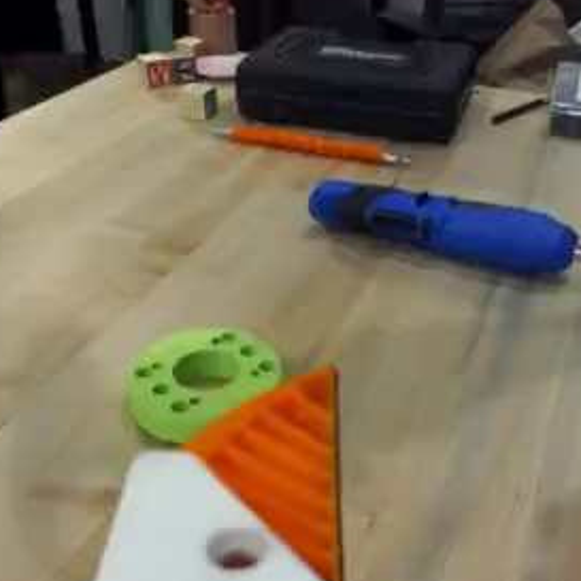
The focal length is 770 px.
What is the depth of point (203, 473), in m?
0.150
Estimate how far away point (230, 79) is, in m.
0.935
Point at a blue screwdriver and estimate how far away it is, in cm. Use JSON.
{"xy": [505, 239], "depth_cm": 55.1}
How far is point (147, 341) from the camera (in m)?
0.494
